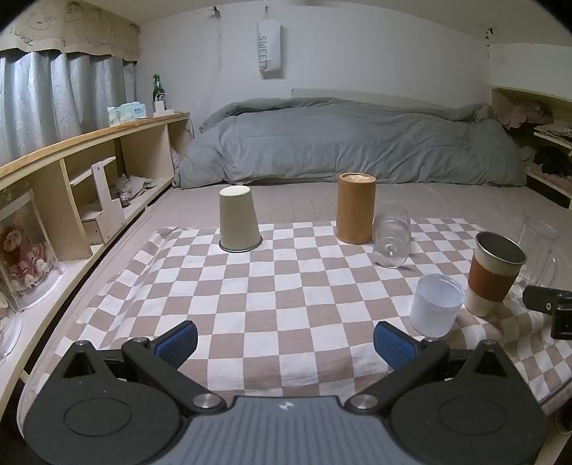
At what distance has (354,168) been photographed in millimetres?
1066

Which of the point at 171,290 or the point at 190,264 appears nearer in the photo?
the point at 171,290

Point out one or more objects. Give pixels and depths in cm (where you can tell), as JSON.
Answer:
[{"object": "ribbed glass", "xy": [391, 234]}, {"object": "checkered cloth", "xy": [250, 307], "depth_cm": 35.9}, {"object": "brown cylinder", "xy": [356, 208], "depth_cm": 45.6}, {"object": "beige cup", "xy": [238, 222], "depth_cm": 46.6}]

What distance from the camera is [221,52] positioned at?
3.512 ft

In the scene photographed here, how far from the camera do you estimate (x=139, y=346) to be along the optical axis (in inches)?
3.37

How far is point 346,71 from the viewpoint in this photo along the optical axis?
117.0 cm

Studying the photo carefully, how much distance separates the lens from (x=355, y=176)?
47.4 centimetres

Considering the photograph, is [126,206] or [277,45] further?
[277,45]

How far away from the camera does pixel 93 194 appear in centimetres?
63.7

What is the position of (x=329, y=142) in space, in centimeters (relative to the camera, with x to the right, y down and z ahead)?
(18.9, -50.4, 105.3)

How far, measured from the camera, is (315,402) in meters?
0.06

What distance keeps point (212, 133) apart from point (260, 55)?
50.0 cm

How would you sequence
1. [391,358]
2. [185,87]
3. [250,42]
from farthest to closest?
[185,87], [250,42], [391,358]

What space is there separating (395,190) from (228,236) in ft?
2.61

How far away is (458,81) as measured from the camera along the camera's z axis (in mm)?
1146

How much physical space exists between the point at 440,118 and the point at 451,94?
0.841ft

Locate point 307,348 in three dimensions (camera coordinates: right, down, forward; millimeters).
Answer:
(27, 101, 296)

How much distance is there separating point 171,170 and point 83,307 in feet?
2.77
